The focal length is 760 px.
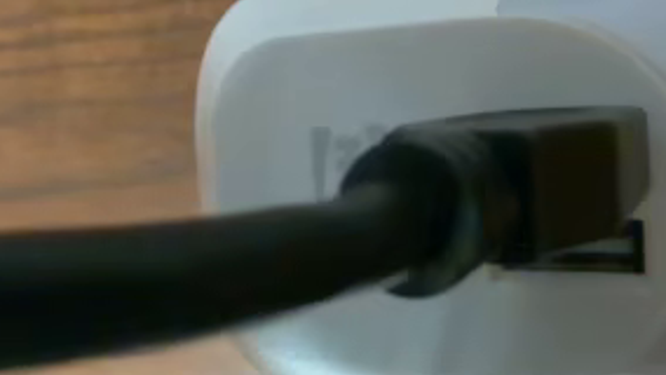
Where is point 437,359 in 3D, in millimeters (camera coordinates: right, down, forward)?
(11, 18, 81)

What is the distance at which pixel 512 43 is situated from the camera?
73 mm

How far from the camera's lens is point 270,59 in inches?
3.37

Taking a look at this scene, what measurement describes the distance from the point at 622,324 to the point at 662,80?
23mm

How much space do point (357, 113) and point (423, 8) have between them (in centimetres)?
1.3

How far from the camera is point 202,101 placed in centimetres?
9.4

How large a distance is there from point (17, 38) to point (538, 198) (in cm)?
15.9

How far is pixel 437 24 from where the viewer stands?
7.6 centimetres

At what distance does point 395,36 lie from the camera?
0.08 meters

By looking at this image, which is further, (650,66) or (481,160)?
(650,66)

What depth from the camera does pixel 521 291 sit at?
7.6 cm

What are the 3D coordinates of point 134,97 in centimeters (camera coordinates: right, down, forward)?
(-4.3, -2.0, 16.4)

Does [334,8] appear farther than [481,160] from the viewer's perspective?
Yes

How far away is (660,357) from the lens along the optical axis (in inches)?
2.90

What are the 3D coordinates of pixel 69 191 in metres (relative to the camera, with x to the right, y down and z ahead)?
(-0.060, 0.001, 0.174)

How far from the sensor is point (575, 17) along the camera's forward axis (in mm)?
72

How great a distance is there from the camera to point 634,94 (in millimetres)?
69

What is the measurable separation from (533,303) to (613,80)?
0.075 ft
